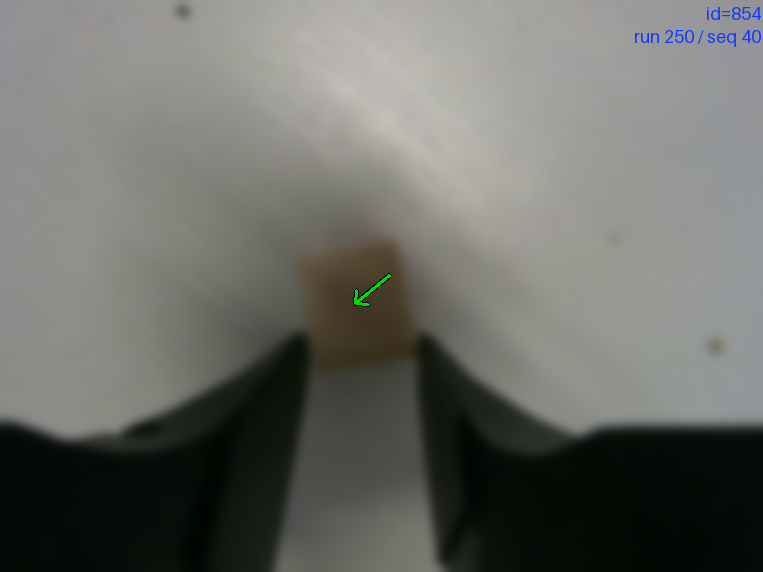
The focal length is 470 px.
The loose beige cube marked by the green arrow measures 3 centimeters across.
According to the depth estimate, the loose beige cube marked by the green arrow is 15 centimeters from the camera.
